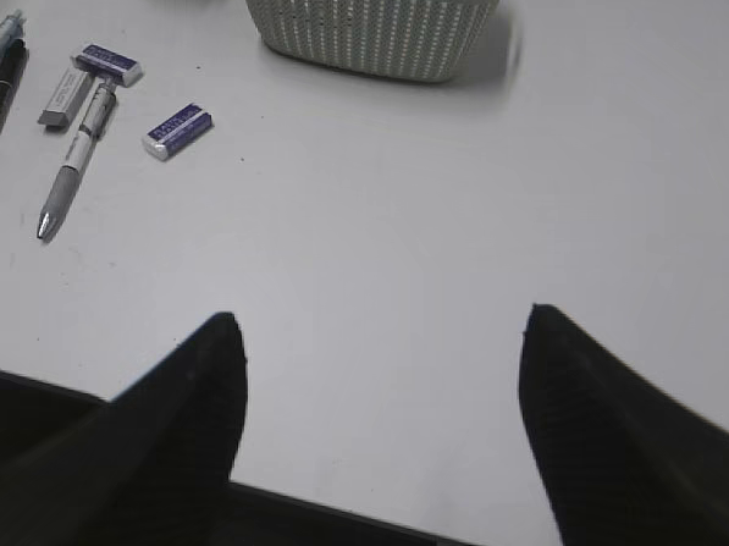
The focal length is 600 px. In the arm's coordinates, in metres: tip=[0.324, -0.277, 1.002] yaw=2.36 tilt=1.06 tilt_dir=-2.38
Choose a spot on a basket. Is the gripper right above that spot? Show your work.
Basket: at (380, 15)
Going straight down, the gripper lands at: (356, 544)
Error right in the image ≈ 0.010 m
Error up in the image ≈ 0.332 m
Image right, in the arm's axes = (cos(yaw), sin(yaw)) = (cos(2.36), sin(2.36)) = (-0.710, 0.704)
Image up, in the arm's axes = (-sin(yaw), cos(yaw)) = (-0.704, -0.710)
Move = error right × image right + error up × image up = 0.010 × (-0.710, 0.704) + 0.332 × (-0.704, -0.710) = (-0.241, -0.229) m
Target = tip + move = (0.324, -0.277) + (-0.241, -0.229) = (0.083, -0.506) m
Distance to move = √((-0.241)² + (-0.229)²) = 0.332 m
Lined up (within 0.02 m)? 0.332 ≥ 0.02, so no
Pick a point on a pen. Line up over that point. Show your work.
Pen: at (73, 167)
Going straight down, the gripper lands at: (356, 544)
Error right in the image ≈ -0.194 m
Error up in the image ≈ 0.225 m
Image right, in the arm's axes = (cos(yaw), sin(yaw)) = (cos(2.36), sin(2.36)) = (-0.710, 0.704)
Image up, in the arm's axes = (-sin(yaw), cos(yaw)) = (-0.704, -0.710)
Move = error right × image right + error up × image up = -0.194 × (-0.710, 0.704) + 0.225 × (-0.704, -0.710) = (-0.021, -0.296) m
Target = tip + move = (0.324, -0.277) + (-0.021, -0.296) = (0.303, -0.573) m
Distance to move = √((-0.021)² + (-0.296)²) = 0.297 m
Lined up already (within 0.02 m)? 0.297 ≥ 0.02, so no
